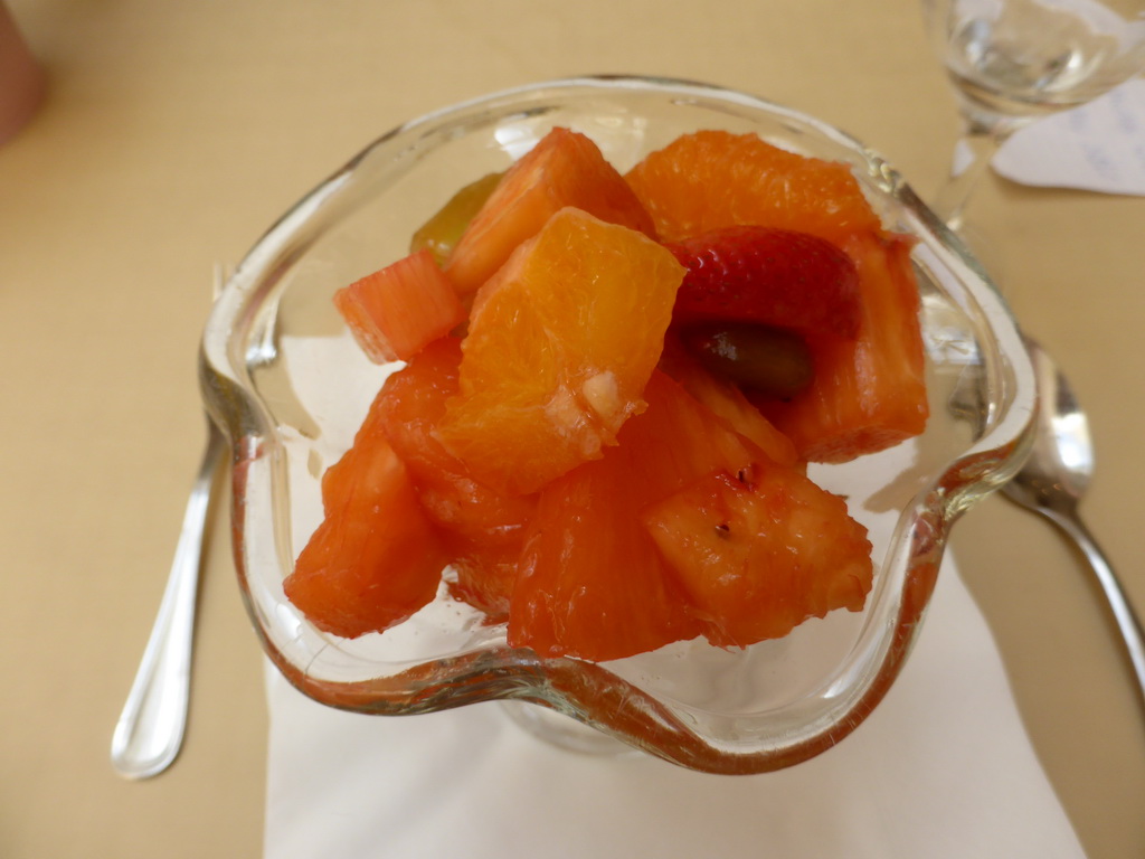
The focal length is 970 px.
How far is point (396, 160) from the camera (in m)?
0.206
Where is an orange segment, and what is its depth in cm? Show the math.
Pixel: (560, 350)
Edge pixels: (482, 481), (628, 229)
Size in the image = √((628 - 482)² + (481 - 229)²) = 291 px
True size ≈ 4.1 cm
Distance = focal length · true size / size in the image = 970 · 4.1 / 291 = 13.7 cm
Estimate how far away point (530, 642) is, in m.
0.133
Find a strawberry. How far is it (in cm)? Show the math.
Pixel: (767, 282)
Edge pixels: (666, 245), (857, 295)
Size in the image = √((857 - 666)² + (295 - 245)²) = 197 px
True size ≈ 3.1 cm
Distance = focal length · true size / size in the image = 970 · 3.1 / 197 = 15.3 cm
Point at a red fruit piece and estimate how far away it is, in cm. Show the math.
Pixel: (609, 539)
Edge pixels: (552, 654), (692, 397)
Size in the image = √((692 - 552)² + (654 - 397)²) = 293 px
True size ≈ 4.1 cm
Distance = focal length · true size / size in the image = 970 · 4.1 / 293 = 13.6 cm
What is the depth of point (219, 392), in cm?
17.1
